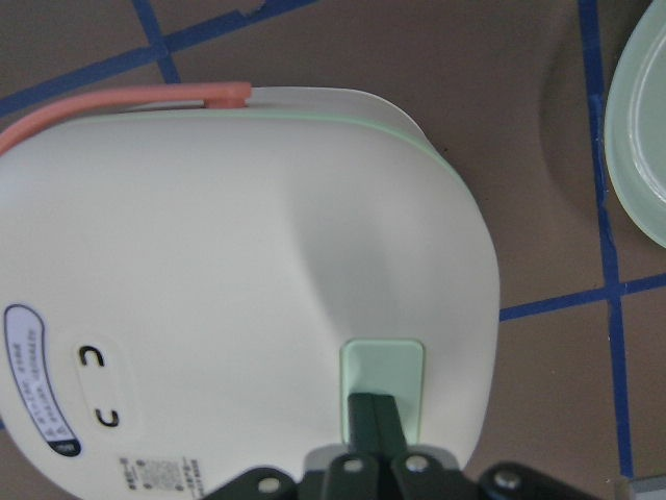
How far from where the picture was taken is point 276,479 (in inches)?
4.16

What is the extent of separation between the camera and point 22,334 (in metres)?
0.168

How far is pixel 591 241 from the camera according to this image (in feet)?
1.055

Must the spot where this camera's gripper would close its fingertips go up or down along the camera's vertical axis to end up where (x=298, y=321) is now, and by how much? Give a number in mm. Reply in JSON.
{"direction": "up", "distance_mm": 37}

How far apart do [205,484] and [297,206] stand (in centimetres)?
11.6

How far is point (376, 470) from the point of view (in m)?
0.112

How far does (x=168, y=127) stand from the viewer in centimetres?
15.3

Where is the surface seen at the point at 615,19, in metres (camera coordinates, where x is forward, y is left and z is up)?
(0.268, -0.155, 0.127)

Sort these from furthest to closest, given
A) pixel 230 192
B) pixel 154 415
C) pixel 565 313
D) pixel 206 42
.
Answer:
pixel 565 313 > pixel 206 42 > pixel 154 415 > pixel 230 192

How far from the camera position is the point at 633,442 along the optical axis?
0.387 meters

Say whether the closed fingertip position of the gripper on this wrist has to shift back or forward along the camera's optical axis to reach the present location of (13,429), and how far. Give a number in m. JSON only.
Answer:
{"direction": "forward", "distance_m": 0.027}

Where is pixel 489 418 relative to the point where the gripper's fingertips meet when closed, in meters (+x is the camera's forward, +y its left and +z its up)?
(0.226, -0.110, -0.078)

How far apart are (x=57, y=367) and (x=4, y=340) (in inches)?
0.82

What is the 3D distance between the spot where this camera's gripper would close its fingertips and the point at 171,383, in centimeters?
7.0

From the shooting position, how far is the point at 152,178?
14.6 centimetres

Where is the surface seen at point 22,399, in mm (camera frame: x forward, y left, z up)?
(180, 119, -57)

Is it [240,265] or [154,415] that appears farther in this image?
[154,415]

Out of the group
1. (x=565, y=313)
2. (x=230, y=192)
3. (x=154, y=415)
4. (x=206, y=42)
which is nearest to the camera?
(x=230, y=192)

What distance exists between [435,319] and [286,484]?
7.0 centimetres

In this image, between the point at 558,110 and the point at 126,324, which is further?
the point at 558,110

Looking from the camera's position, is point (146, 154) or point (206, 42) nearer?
point (146, 154)

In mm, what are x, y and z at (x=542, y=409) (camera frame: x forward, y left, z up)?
(380, -161, -129)

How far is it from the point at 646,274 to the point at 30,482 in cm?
56.3

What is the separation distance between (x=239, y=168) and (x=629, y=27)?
25.1 cm

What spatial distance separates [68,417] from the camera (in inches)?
7.07

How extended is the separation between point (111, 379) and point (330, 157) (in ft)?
0.361

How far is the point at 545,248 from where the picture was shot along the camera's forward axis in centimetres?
32.6
